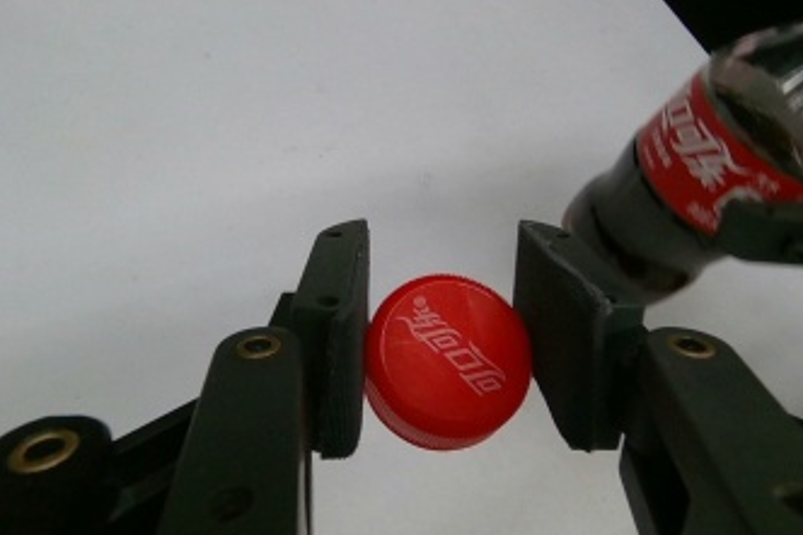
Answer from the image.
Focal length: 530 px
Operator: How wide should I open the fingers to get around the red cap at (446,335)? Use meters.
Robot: 0.028 m
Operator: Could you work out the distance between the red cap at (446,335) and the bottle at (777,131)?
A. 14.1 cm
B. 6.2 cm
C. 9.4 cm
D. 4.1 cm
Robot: A
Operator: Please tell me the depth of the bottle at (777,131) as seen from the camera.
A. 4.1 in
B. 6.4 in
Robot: B
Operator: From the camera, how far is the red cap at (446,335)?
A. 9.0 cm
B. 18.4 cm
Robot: A
